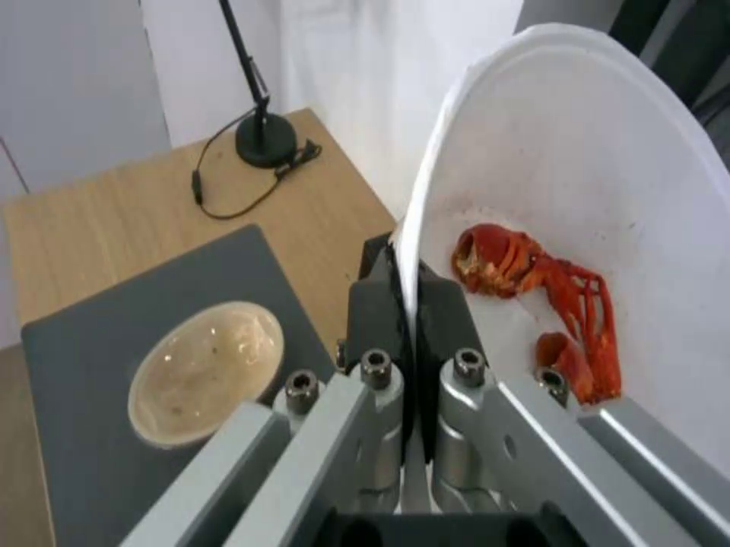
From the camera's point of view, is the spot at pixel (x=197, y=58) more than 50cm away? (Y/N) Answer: Y
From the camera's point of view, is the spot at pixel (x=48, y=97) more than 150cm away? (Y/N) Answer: N
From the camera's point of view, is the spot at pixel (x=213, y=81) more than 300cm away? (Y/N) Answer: N
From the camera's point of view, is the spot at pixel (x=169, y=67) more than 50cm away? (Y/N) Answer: Y
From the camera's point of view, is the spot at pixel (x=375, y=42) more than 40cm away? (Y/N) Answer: Y
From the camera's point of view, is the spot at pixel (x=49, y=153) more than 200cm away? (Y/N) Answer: N
